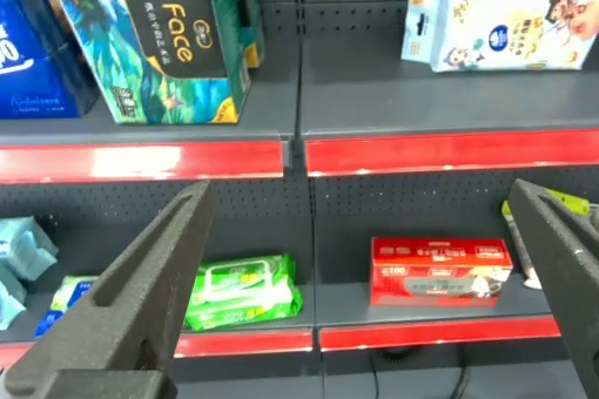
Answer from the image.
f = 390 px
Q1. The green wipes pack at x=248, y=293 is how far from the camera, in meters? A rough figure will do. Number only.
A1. 0.68

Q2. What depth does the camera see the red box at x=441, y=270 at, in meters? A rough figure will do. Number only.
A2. 0.66

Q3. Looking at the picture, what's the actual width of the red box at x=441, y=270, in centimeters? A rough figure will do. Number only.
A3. 13

